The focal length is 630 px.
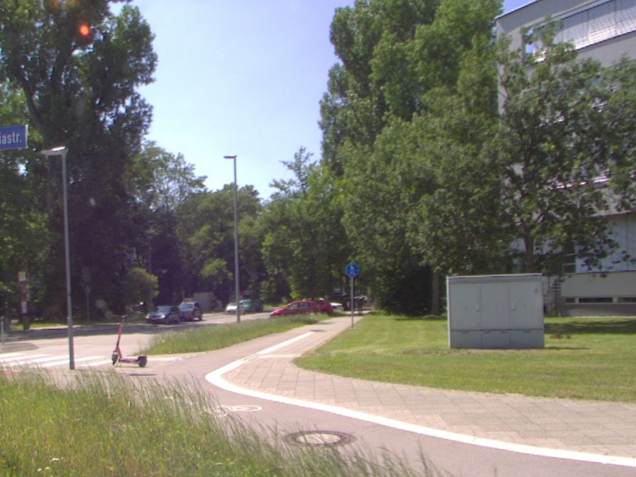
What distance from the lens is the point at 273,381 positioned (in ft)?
35.9

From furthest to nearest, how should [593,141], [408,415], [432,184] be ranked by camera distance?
[432,184] > [593,141] > [408,415]

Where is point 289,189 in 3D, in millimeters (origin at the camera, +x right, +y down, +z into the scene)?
(-2588, -3960, 54924)

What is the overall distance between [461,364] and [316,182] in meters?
42.4

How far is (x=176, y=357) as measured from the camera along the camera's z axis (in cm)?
1681

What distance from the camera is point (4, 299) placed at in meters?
51.2

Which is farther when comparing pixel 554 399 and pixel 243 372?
pixel 243 372

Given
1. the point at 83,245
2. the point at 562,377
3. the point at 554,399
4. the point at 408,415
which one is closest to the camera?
the point at 408,415

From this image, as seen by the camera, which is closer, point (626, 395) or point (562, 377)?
point (626, 395)

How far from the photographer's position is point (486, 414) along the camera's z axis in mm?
7928

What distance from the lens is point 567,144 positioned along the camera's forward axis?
26120 mm

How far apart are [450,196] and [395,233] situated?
16813mm

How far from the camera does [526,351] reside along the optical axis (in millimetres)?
14922

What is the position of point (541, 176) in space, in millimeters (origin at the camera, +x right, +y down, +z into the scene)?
(7744, -2042, 24814)

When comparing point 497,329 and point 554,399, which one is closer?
point 554,399

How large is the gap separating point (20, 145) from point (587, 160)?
2211 centimetres

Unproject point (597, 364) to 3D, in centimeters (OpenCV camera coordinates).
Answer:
(480, 216, 1212)

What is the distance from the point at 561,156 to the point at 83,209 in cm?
3336

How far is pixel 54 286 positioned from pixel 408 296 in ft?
88.5

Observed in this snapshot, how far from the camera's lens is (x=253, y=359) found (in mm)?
15377

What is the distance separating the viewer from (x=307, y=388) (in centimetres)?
1025

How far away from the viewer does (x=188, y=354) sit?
1795cm

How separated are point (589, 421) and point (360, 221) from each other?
112ft
